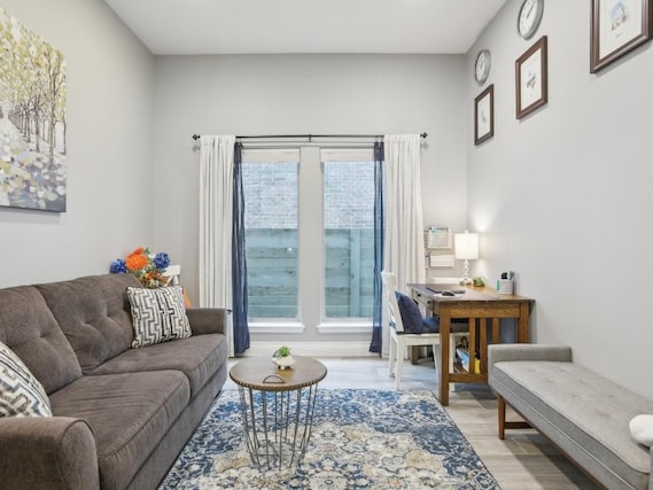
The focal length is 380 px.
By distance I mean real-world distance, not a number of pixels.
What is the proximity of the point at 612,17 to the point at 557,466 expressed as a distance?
244cm

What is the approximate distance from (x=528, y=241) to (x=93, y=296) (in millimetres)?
3108

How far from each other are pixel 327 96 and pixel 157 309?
9.08ft

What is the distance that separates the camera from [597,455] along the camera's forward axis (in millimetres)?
1501

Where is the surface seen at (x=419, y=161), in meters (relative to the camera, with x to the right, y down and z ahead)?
(0.99, -0.90, 4.11)

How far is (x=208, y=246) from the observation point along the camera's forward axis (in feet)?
13.3

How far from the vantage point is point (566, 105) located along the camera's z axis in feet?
8.14

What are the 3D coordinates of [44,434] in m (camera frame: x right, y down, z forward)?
(-0.90, 0.60, 1.20)

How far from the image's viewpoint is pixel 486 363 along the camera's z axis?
120 inches

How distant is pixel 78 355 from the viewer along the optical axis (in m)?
2.21

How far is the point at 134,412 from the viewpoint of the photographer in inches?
66.1

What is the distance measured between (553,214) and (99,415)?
2851mm

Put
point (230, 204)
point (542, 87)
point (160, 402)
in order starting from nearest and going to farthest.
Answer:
point (160, 402) → point (542, 87) → point (230, 204)

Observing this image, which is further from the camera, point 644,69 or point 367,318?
point 367,318

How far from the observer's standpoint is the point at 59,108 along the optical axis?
8.31 ft

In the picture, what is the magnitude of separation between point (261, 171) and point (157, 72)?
1546 millimetres

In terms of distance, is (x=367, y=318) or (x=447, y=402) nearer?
(x=447, y=402)

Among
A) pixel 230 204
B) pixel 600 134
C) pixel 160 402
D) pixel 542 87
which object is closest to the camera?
pixel 160 402

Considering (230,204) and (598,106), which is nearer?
(598,106)

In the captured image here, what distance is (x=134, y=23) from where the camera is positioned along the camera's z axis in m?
3.52

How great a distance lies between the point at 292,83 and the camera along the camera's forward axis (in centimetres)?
414

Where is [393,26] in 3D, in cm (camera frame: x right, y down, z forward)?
(62, -205, 360)

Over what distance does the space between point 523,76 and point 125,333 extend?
138 inches
